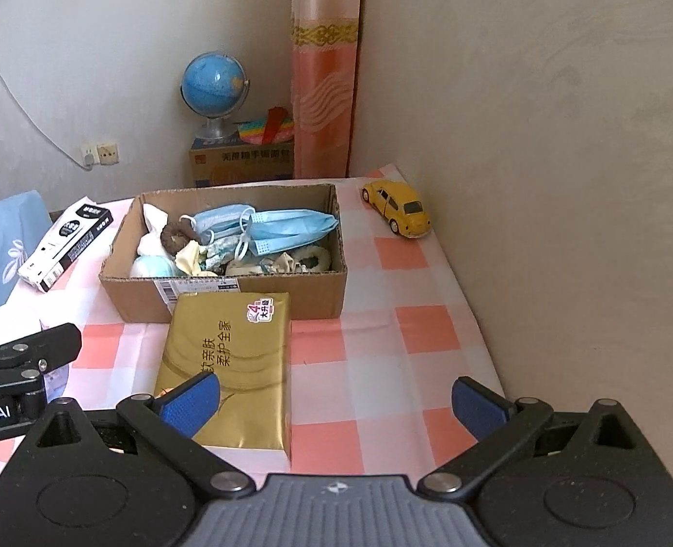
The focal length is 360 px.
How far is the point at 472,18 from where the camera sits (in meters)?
0.29

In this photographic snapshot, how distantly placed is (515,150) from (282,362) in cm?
25.7

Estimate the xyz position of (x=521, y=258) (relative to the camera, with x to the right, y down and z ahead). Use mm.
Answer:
(157, -14, 279)

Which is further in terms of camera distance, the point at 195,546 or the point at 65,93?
the point at 65,93

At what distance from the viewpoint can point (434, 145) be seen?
17.15 inches

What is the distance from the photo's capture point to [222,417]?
208mm

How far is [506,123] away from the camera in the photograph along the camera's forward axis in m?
0.28

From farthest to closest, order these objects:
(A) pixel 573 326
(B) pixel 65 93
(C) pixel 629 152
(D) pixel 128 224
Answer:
(B) pixel 65 93 > (D) pixel 128 224 > (A) pixel 573 326 > (C) pixel 629 152

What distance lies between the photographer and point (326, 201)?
400 millimetres

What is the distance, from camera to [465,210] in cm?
37.3

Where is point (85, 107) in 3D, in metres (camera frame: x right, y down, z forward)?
(-0.925, -0.630, 0.996)

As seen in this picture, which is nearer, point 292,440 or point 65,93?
point 292,440

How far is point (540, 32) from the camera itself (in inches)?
8.06

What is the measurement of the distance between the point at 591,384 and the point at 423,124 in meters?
0.39

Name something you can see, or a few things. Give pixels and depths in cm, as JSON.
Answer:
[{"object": "gold tissue pack", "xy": [229, 363], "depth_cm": 23.6}, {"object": "brown scrunchie", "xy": [178, 237], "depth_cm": 35.6}, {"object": "black-and-white pen box", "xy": [66, 242], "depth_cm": 38.7}, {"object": "cardboard box", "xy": [301, 296], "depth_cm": 31.3}, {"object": "yellow toy car", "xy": [401, 208], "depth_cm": 43.2}]

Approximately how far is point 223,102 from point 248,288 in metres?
0.89

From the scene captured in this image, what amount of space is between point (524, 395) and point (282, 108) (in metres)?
1.20

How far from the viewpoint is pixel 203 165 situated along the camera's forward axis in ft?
3.42
